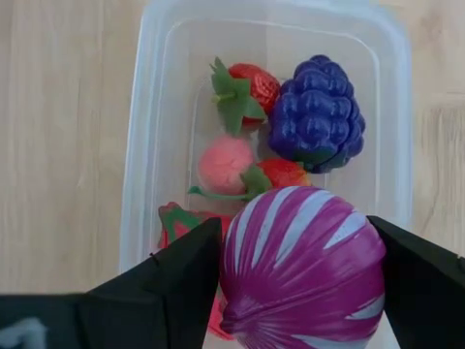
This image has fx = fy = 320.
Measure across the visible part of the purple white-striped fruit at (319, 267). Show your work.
Real span: about 4.4 cm
Endpoints: (220, 266), (382, 269)
Span in the image = sqrt((382 - 220)^2 + (269 - 266)^2) = 162 px
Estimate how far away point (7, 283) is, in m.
0.16
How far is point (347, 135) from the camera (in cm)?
14.6
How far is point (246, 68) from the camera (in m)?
0.16
